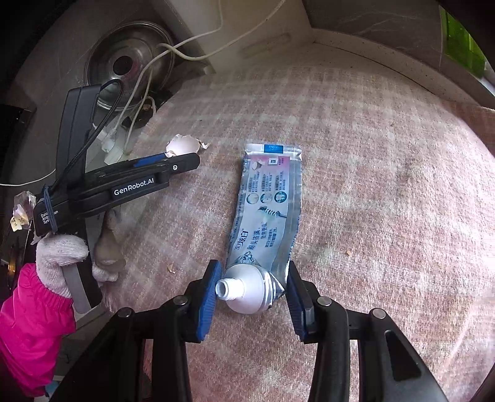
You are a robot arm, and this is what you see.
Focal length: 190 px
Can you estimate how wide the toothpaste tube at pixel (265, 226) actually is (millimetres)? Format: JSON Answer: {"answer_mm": 50}
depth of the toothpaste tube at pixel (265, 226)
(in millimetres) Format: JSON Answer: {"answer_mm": 141}
